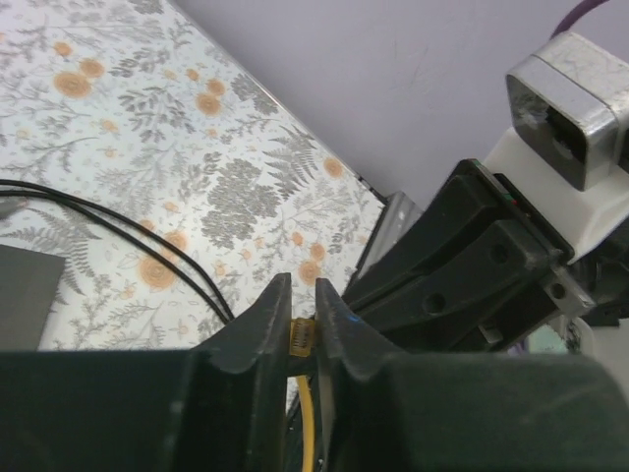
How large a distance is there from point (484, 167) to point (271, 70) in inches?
23.28

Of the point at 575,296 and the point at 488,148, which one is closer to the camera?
the point at 575,296

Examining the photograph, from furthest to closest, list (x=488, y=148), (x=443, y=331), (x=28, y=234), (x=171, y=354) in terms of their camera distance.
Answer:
1. (x=488, y=148)
2. (x=28, y=234)
3. (x=443, y=331)
4. (x=171, y=354)

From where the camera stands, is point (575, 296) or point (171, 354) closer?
point (171, 354)

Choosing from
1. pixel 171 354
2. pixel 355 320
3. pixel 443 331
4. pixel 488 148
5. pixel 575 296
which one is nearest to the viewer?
pixel 171 354

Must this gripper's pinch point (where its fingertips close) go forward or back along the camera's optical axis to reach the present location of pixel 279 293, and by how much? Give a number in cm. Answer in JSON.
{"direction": "back", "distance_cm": 3.0}

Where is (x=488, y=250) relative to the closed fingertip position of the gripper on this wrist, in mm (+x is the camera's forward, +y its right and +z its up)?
(2, 73, 14)

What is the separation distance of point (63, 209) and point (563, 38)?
18.50 inches

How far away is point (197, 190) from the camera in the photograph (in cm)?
53.0

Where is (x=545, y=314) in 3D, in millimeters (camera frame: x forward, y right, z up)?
(159, 100, -31)

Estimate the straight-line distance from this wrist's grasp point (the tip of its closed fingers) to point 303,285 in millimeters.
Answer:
423

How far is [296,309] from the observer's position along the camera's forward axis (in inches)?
21.58

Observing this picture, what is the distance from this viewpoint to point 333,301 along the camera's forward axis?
113 mm

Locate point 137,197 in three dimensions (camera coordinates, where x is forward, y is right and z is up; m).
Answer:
(0.481, -0.213, 0.053)

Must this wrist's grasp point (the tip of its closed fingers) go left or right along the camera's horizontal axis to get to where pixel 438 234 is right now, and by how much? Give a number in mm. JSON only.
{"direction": "right", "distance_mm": 59}

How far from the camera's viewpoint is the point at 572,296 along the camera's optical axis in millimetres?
143

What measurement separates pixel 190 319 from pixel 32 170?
0.795ft

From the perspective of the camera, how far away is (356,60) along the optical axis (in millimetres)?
610

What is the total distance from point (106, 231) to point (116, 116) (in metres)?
0.16

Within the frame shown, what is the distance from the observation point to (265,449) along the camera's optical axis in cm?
7.2

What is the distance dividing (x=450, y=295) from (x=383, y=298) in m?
0.03

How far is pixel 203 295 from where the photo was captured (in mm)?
478

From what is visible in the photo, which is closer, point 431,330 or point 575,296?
point 575,296

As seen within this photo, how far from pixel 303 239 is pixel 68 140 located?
0.34 metres

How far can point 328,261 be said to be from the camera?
2.010 ft

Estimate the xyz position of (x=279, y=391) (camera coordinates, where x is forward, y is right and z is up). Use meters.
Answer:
(0.100, -0.007, -0.040)

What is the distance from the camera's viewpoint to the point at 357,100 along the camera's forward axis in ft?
2.15
